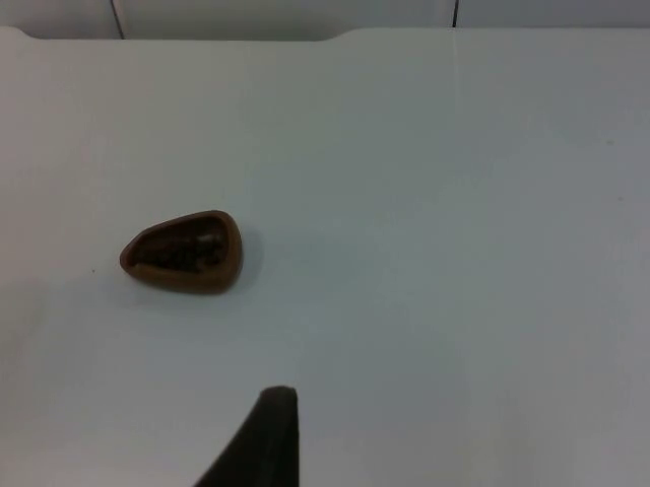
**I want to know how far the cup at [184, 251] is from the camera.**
50.8 centimetres

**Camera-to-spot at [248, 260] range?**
50.6 centimetres

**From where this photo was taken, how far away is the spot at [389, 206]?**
53.9 centimetres

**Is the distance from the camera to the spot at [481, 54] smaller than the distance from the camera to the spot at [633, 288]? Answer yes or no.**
no

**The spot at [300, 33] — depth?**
74.3 centimetres

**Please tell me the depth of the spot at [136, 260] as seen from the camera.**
48.7 centimetres

